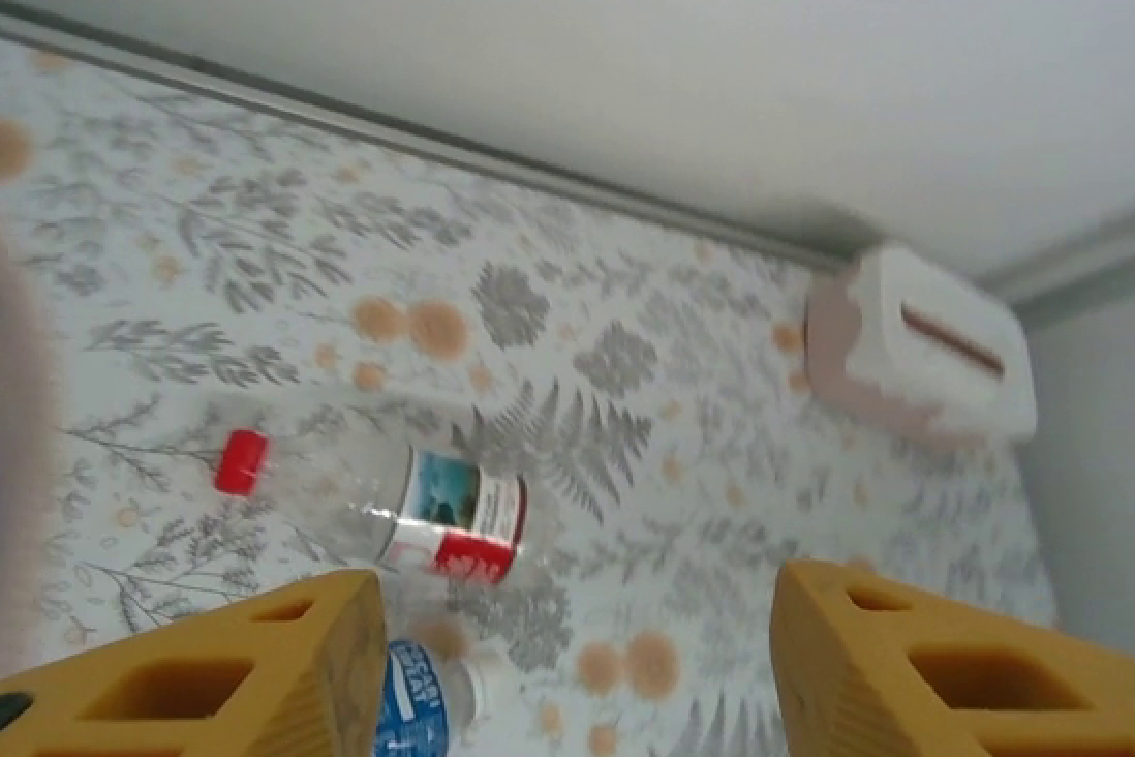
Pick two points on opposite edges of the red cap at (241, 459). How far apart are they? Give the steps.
Real span ~ 3.0 cm
Opposite edges: (231, 492), (251, 431)
Span in pixels = sqrt((251 - 231)**2 + (492 - 431)**2) = 64 px
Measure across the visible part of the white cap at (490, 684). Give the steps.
Real span ~ 3.2 cm
Opposite edges: (481, 650), (497, 708)
Span in pixels = sqrt((497 - 481)**2 + (708 - 650)**2) = 60 px
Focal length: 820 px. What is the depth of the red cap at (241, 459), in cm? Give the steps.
Distance = focal length * real span / span in pixels = 820 * 3.0 / 64 = 38.4 cm
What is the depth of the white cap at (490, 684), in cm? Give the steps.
Distance = focal length * real span / span in pixels = 820 * 3.2 / 60 = 43.7 cm
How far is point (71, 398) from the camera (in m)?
0.40
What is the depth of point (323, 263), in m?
0.50
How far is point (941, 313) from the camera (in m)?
0.68
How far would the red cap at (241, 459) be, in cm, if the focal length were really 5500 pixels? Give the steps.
Distance = focal length * real span / span in pixels = 5500 * 3.0 / 64 = 257.8 cm
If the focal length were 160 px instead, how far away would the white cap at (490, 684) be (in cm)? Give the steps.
Distance = focal length * real span / span in pixels = 160 * 3.2 / 60 = 8.5 cm
